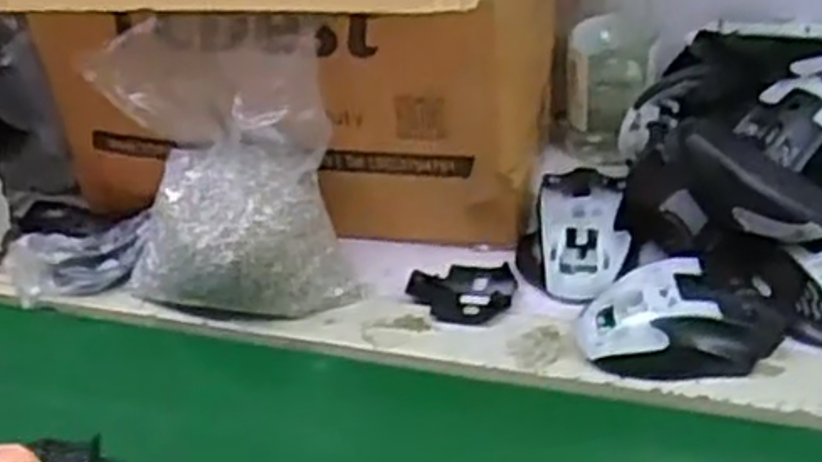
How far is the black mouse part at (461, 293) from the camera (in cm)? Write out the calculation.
Edges: (405, 292), (517, 286)
Physical size ~ 6.9 cm
Size in pixels = sqrt((517 - 405)**2 + (292 - 286)**2) = 112 px
Focal length ~ 1070 px
Depth = focal length * physical size / size in pixels = 1070 * 6.9 / 112 = 65.9 cm
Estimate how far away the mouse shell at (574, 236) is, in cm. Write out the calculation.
Edges: (577, 167), (577, 304)
Physical size ~ 8.6 cm
Size in pixels = 304 - 167 = 137 px
Depth = focal length * physical size / size in pixels = 1070 * 8.6 / 137 = 67.2 cm
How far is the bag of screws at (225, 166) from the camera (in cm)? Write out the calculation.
Edges: (192, 14), (246, 314)
Physical size ~ 17.8 cm
Size in pixels = sqrt((246 - 192)**2 + (314 - 14)**2) = 305 px
Depth = focal length * physical size / size in pixels = 1070 * 17.8 / 305 = 62.4 cm
